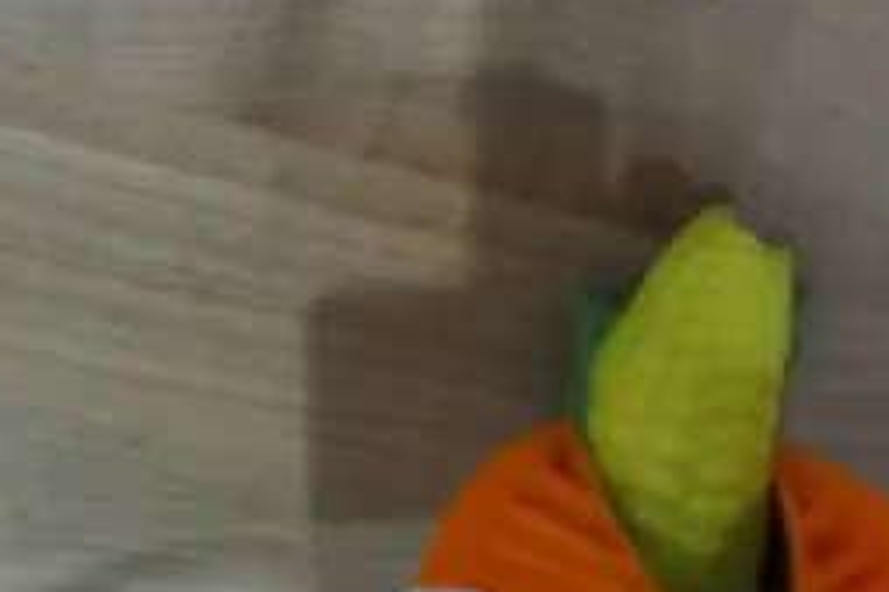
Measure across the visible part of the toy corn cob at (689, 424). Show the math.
Actual size ~ 2.6 cm
Edge pixels: (586, 407), (776, 440)
Apparent size = sqrt((776 - 586)**2 + (440 - 407)**2) = 193 px
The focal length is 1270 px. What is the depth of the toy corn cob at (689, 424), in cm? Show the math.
Depth = focal length * actual size / apparent size = 1270 * 2.6 / 193 = 17.1 cm
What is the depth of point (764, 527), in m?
0.176
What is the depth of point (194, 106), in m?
0.176
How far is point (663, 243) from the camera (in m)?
0.188
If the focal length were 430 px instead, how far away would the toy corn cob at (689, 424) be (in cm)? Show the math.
Depth = focal length * actual size / apparent size = 430 * 2.6 / 193 = 5.8 cm
